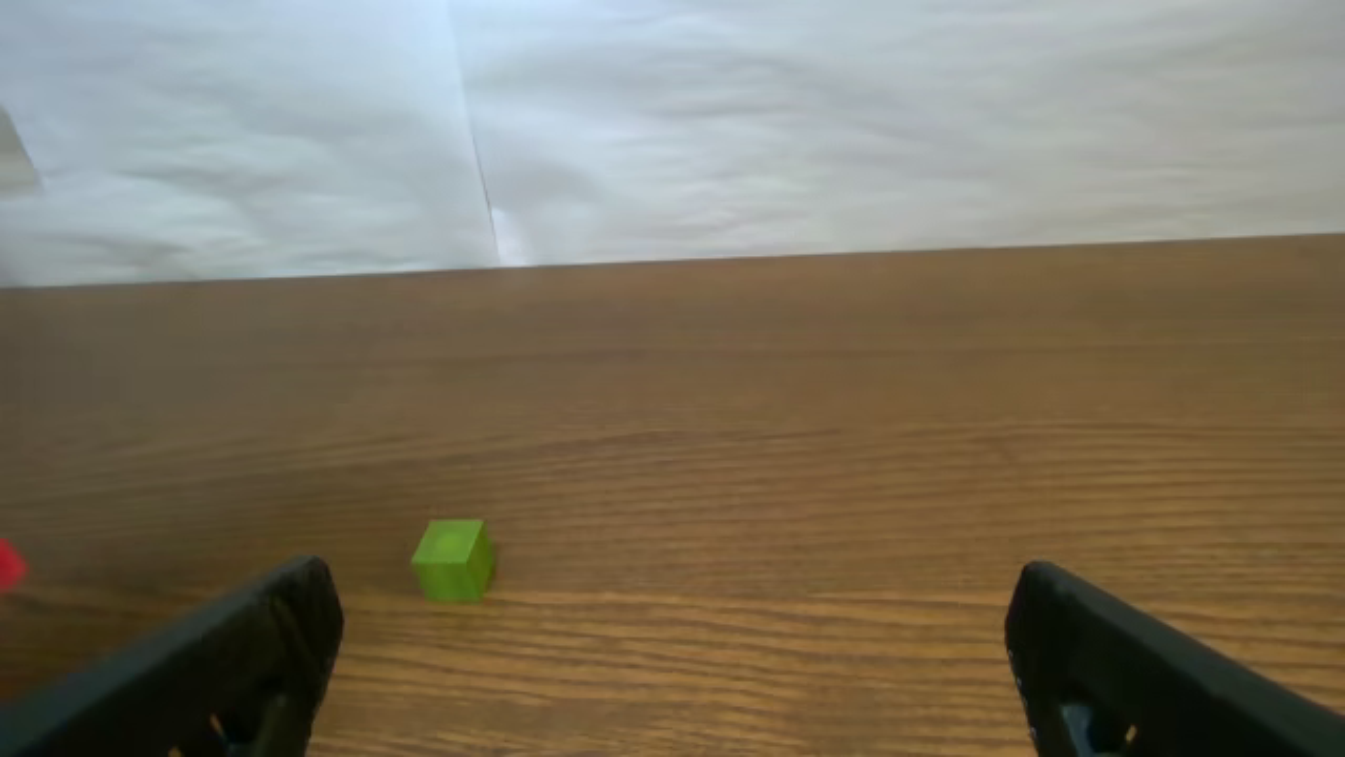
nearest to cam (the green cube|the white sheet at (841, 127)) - the green cube
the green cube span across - 1.4 in
